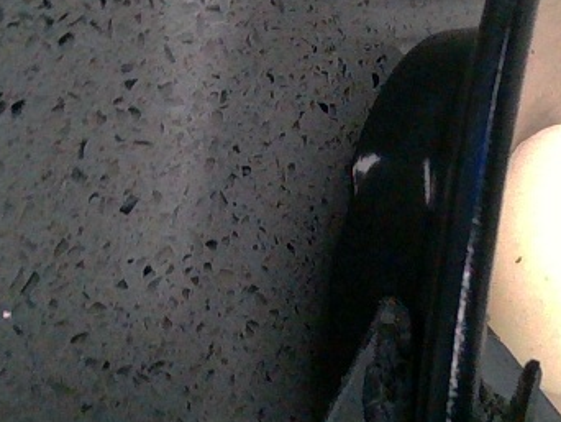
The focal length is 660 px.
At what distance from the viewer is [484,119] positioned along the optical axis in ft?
0.215

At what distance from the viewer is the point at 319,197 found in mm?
142

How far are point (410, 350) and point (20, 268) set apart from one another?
5.1 cm

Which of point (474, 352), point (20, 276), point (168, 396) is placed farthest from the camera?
point (168, 396)

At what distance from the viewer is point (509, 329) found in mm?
134

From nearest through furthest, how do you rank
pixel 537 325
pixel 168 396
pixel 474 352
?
pixel 474 352
pixel 168 396
pixel 537 325

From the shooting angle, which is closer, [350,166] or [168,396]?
[168,396]

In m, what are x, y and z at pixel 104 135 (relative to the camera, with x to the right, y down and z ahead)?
(-0.025, -0.011, 0.097)

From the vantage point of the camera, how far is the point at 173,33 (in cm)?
10.5

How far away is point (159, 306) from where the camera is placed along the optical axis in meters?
0.107

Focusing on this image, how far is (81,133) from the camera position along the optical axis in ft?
0.306

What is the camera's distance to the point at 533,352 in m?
0.133

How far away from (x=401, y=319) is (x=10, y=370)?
5.1 centimetres

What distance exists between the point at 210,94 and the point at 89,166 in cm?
2.7

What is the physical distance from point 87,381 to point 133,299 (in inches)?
0.51

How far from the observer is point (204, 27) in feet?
0.364

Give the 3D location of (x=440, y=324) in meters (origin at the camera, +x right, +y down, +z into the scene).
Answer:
(0.017, 0.012, 0.067)

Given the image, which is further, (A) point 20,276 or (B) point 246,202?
(B) point 246,202

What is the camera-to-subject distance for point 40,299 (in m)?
0.090

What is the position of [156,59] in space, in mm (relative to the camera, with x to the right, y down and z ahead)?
(-19, -24, 103)

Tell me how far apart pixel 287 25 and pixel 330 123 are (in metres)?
0.025

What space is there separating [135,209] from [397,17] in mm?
99

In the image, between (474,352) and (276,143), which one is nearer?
(474,352)
